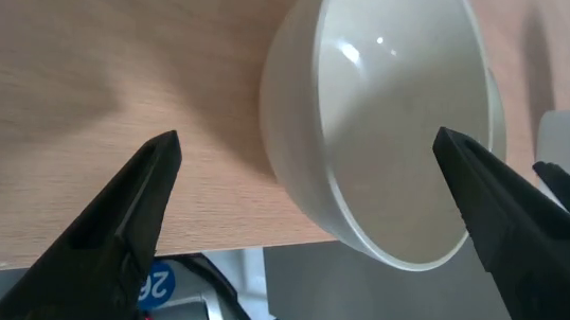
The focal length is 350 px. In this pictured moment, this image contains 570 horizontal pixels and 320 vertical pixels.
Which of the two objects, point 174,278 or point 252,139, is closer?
point 252,139

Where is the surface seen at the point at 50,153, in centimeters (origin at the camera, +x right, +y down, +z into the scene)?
(-8.2, -0.2, 12.0)

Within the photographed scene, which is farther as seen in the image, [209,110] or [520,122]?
[520,122]

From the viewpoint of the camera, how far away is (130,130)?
139 millimetres

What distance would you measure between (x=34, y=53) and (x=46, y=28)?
11mm

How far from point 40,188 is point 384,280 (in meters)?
0.709

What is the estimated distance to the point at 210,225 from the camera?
162mm

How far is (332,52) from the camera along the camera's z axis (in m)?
0.218

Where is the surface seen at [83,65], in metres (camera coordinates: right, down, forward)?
(-0.076, -0.036, 0.129)

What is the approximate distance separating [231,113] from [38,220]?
3.59 inches

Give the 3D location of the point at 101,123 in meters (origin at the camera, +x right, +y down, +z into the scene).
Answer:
(-0.071, -0.014, 0.131)

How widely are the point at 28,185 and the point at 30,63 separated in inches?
1.68

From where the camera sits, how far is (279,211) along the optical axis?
191 mm

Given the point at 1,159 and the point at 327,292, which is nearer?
the point at 1,159

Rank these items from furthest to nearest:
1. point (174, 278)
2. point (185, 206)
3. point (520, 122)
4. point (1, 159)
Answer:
point (174, 278), point (520, 122), point (185, 206), point (1, 159)

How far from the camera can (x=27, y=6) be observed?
0.119 m

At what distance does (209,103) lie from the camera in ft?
0.537

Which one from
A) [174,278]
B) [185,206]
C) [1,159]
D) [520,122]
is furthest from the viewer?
[174,278]

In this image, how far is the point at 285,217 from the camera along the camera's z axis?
0.194m

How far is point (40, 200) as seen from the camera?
11.7 centimetres

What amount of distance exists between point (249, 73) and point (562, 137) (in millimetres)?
531

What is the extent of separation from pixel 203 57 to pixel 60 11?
0.059 m

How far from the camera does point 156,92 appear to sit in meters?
0.147
